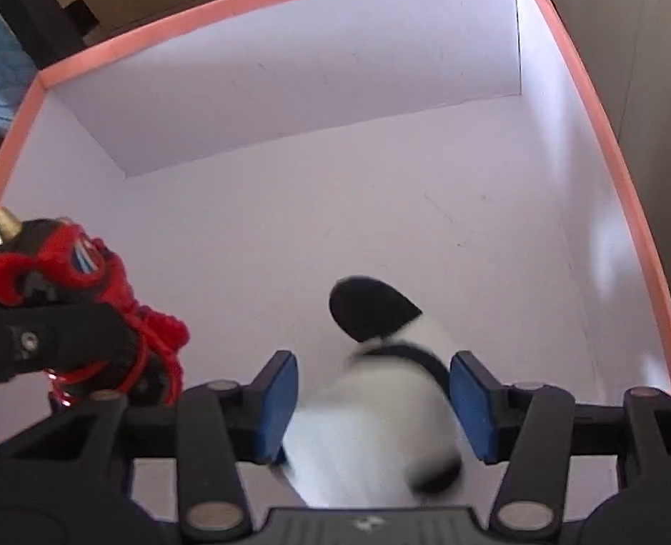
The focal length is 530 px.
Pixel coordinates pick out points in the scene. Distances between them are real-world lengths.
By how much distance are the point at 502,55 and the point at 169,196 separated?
0.745ft

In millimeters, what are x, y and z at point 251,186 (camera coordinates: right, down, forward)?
(-52, -52, 319)

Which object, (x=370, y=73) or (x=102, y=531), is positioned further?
(x=370, y=73)

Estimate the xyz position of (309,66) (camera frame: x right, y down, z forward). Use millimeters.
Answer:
(-16, -118, 288)

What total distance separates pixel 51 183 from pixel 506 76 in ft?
0.93

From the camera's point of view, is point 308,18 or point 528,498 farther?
point 308,18

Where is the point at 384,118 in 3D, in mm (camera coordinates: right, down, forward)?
(29, -94, 315)

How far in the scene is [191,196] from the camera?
33.1 cm

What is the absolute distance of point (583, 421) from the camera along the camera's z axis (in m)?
0.08

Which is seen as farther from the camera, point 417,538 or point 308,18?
point 308,18

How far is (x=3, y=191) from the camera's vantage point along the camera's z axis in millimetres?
252

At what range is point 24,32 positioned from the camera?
0.891ft

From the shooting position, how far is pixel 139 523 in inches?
2.20

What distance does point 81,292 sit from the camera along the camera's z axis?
15.2cm

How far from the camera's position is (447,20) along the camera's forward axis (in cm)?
25.9

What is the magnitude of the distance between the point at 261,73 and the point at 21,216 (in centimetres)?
16.3

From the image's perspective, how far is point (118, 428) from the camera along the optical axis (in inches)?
3.13

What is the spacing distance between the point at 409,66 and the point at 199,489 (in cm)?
27.2

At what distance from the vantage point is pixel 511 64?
0.28m

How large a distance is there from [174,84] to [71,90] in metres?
0.07

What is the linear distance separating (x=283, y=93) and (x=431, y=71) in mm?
89
